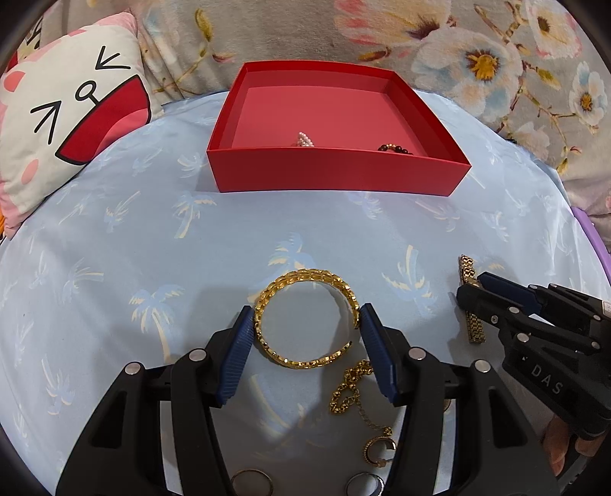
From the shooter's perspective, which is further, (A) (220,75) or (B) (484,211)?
(A) (220,75)

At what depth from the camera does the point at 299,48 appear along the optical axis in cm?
28.5

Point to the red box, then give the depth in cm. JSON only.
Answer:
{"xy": [336, 172], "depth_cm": 18.6}

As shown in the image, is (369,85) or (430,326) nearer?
(430,326)

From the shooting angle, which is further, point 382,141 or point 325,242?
point 382,141

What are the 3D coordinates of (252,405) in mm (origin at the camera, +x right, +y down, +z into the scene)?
(-26, 78, 95)

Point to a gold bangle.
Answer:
[306, 275]

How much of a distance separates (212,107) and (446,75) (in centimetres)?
39.4

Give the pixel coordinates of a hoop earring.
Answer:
(378, 450)

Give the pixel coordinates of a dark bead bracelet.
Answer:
(395, 149)

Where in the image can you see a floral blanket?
[477, 57]

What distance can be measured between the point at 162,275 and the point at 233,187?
0.316ft

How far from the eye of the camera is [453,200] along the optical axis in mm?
215

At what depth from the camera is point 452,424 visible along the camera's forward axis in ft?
0.281

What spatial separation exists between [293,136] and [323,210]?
0.377ft

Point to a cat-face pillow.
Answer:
[69, 111]

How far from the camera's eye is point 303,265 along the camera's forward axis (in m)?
0.153

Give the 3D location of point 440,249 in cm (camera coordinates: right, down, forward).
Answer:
(11.1, 0.1, 17.0)

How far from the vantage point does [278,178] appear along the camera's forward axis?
0.189m

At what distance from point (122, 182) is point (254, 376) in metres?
0.256

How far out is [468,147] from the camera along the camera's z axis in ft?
0.869

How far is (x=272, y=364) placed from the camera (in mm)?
110

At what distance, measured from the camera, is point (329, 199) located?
0.198 metres
